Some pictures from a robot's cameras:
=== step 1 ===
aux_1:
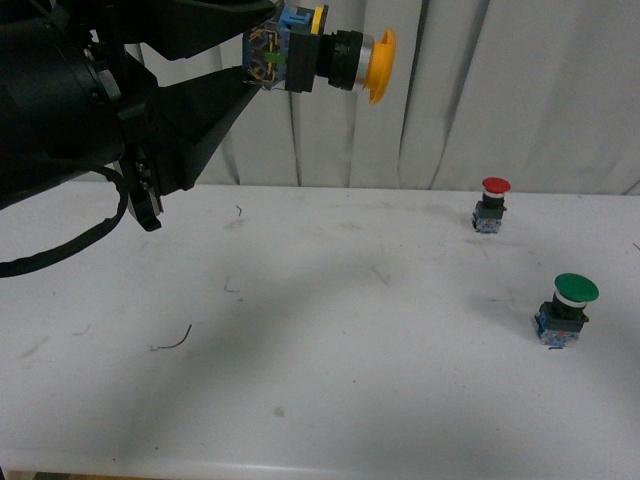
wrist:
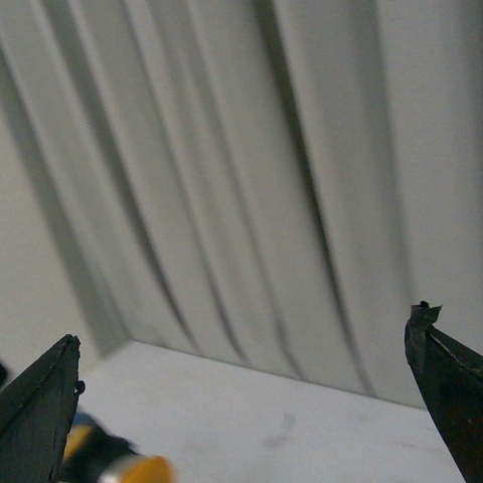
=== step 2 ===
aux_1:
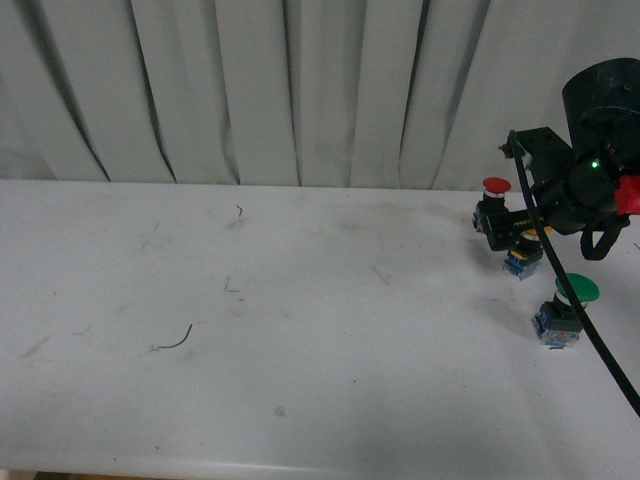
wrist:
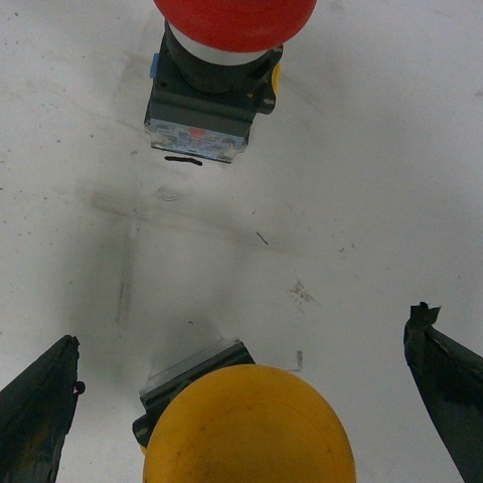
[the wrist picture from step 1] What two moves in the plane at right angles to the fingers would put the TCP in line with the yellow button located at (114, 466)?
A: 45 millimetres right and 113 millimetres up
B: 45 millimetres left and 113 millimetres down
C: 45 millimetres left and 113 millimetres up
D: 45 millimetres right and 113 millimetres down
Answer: B: 45 millimetres left and 113 millimetres down
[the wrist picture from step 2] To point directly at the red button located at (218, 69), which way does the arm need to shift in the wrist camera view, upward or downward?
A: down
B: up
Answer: B: up
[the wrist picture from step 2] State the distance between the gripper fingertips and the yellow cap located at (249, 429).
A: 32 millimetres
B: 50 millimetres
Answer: A: 32 millimetres
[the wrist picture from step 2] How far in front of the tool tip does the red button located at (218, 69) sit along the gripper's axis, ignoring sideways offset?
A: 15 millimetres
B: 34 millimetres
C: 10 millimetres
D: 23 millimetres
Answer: B: 34 millimetres
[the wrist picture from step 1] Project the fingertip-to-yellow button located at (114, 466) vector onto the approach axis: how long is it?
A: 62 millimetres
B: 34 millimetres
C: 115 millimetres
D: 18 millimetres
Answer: B: 34 millimetres
